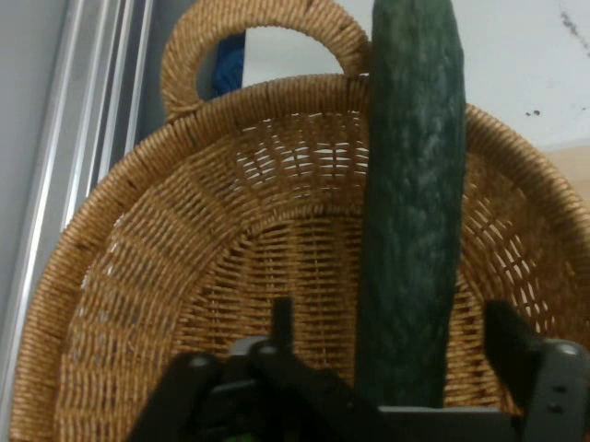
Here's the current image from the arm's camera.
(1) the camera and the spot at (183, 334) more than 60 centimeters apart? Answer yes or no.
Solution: no
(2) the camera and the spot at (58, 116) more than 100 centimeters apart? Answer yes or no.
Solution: no
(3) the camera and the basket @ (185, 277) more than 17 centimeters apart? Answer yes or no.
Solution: yes
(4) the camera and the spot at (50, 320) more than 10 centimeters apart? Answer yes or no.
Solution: yes
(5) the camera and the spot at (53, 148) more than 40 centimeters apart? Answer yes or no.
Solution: yes
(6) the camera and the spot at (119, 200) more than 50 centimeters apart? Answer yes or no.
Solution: no
